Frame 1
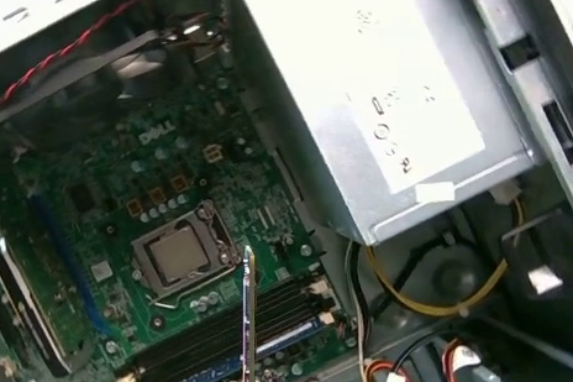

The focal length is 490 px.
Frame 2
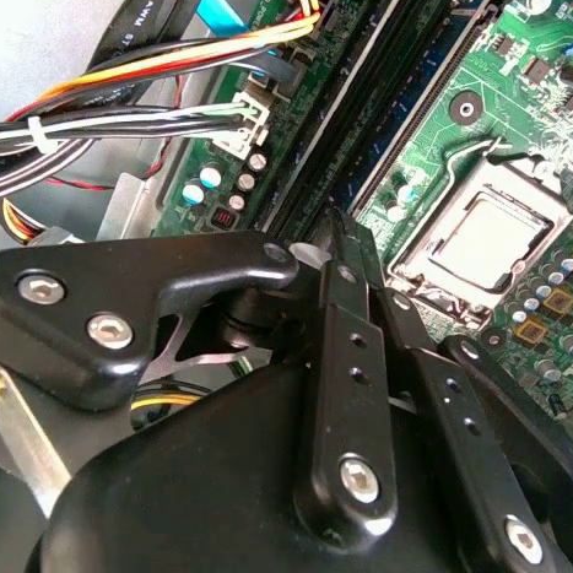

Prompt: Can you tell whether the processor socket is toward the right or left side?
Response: Right.

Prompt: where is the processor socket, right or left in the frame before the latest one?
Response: Left.

